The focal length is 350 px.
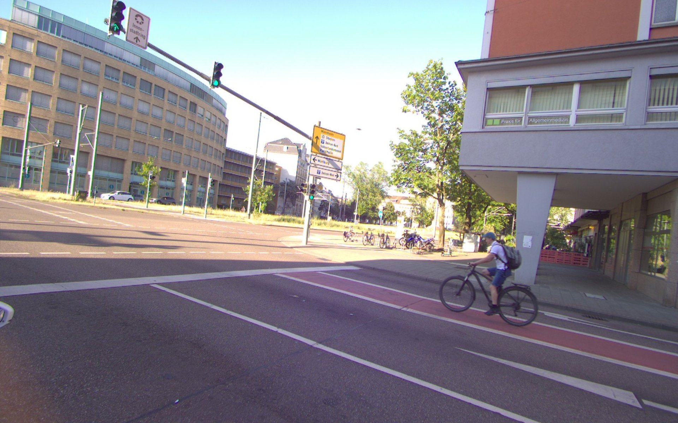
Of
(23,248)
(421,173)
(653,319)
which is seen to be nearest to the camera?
(23,248)

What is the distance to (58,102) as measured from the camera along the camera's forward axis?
52379 millimetres

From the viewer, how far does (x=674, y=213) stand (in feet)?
36.7

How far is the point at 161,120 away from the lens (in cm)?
6526

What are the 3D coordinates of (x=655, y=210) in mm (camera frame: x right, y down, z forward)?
(12018, -399, 13282)

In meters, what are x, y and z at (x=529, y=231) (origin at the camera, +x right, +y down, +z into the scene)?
(7.06, 0.39, 13.04)

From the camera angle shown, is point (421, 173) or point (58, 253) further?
point (421, 173)

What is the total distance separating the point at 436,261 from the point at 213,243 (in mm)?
11525

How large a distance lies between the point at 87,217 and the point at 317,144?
443 inches

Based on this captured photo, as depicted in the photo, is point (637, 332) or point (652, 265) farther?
point (652, 265)

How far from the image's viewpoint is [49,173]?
172ft

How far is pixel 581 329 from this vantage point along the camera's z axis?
7.43 meters

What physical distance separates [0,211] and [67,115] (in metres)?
50.9

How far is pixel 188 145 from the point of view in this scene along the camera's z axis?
2850 inches

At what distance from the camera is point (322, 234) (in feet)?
97.4

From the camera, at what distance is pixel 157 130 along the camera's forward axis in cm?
6490

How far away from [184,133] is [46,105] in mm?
22476

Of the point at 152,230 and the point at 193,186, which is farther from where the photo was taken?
the point at 193,186

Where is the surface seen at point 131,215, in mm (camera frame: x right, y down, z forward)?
(-12839, -338, 21428)

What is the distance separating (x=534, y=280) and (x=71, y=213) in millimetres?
20703

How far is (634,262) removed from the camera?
578 inches

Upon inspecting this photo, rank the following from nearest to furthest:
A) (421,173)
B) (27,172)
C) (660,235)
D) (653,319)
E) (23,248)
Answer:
1. (23,248)
2. (653,319)
3. (660,235)
4. (421,173)
5. (27,172)

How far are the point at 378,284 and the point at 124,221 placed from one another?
45.5 feet
